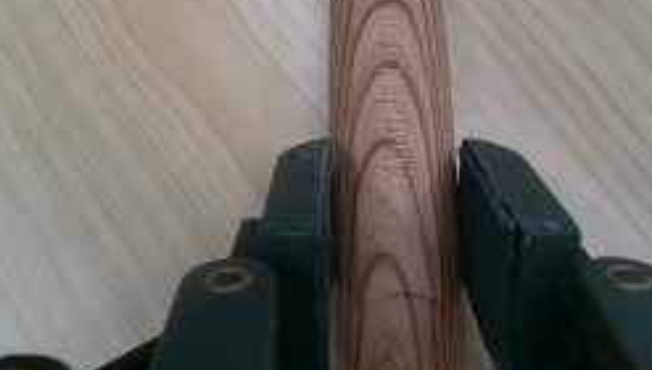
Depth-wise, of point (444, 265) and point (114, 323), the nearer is point (444, 265).
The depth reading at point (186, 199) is 12.0 cm.
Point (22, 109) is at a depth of 12.9 cm.
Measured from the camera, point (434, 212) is 8.9 cm away.
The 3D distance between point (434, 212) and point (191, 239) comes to 5.3 cm.
